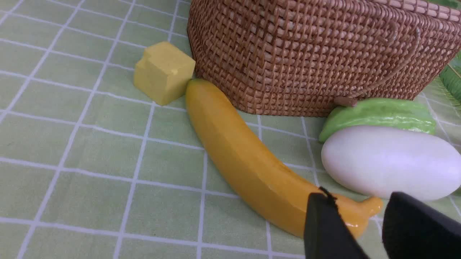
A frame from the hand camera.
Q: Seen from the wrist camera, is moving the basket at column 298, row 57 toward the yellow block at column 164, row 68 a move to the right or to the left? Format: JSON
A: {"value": "left"}
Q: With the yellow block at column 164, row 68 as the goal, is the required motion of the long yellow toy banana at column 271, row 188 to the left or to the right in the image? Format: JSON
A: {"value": "left"}
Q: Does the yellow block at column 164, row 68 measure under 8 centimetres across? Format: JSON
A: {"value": true}
